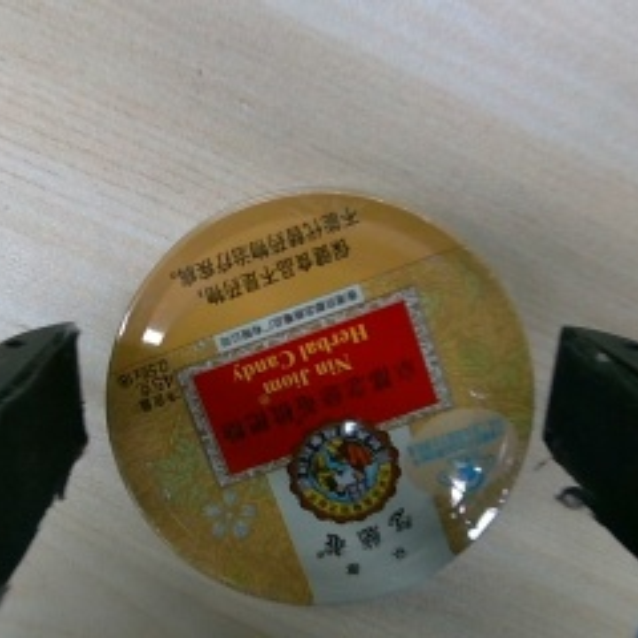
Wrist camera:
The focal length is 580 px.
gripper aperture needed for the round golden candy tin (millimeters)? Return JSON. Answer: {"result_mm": 70}
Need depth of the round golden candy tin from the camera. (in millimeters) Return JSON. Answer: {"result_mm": 95}
